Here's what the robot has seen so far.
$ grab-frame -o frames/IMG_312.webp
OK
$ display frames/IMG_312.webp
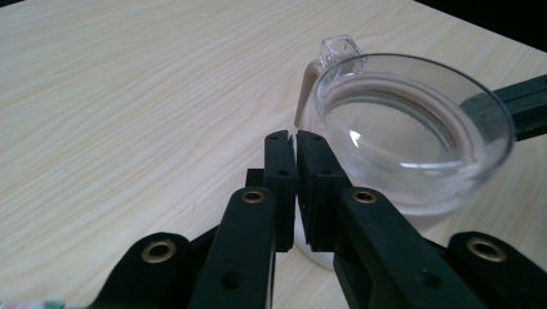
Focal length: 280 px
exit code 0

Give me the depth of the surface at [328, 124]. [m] about 0.112 m
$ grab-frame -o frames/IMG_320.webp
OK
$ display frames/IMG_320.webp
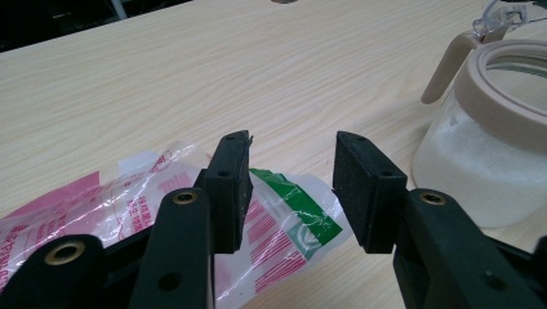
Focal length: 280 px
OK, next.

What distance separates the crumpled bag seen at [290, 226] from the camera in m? about 0.137 m
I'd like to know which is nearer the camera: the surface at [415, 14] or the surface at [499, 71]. the surface at [499, 71]
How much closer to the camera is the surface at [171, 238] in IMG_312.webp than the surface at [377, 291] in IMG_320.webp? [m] 0.104 m
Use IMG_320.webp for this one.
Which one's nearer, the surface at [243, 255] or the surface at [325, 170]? the surface at [243, 255]
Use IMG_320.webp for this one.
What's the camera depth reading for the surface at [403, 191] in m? about 0.078 m
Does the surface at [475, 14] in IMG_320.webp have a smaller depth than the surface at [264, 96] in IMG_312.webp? no
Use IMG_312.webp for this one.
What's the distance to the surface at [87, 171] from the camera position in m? about 0.210 m
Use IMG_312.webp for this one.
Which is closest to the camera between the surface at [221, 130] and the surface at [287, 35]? the surface at [221, 130]
